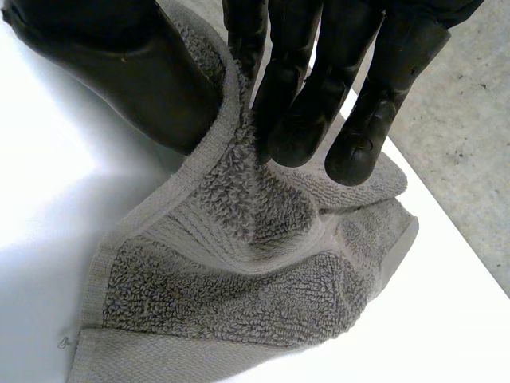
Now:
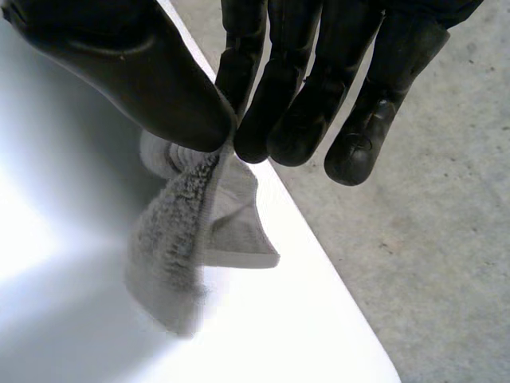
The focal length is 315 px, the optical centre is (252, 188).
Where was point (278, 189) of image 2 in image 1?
[417, 183]
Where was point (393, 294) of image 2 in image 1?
out of view
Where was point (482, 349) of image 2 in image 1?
out of view
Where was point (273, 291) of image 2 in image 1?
[452, 305]
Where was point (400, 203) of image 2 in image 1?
out of view
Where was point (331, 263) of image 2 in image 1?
[487, 269]
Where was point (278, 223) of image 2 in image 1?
[429, 222]
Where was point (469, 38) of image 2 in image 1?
out of view
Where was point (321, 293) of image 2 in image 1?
[491, 306]
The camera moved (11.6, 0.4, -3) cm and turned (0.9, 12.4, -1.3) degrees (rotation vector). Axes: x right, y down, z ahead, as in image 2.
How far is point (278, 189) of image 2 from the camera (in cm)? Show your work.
Match in image 1: (417, 183)
Lens distortion: small
Without the rotation = (417, 183) rotated by (-0.9, -12.4, 1.3) degrees = (338, 191)
Disparity in x = 338 - 278 = 60 px
Pixels from centre = 338 - 252 = 86 px
Depth = (focal length × move right - pixels from centre × move ahead) / disparity = (315 × 11.6 - 86 × (-3)) / 60 = (3654 - (-258)) / 60 = 3912 / 60 = 65.2 cm
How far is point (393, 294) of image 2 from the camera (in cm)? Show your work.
Match in image 1: out of view, so can't triangulate
Depth ≈ 58.7 cm
